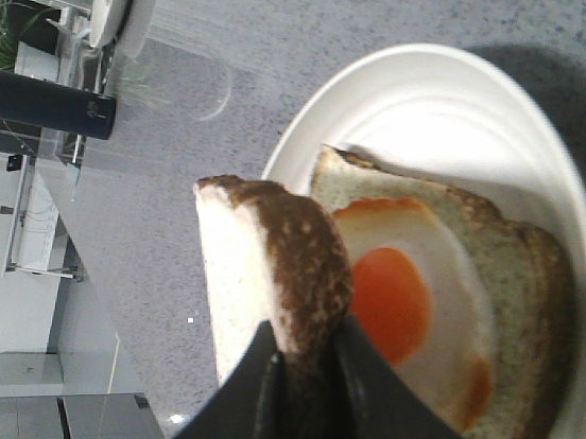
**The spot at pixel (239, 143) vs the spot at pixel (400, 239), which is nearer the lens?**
The nearer one is the spot at pixel (400, 239).

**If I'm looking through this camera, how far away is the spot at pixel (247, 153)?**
About 36.5 centimeters from the camera.

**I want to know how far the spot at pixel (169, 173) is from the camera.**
Estimated at 52.3 centimeters.

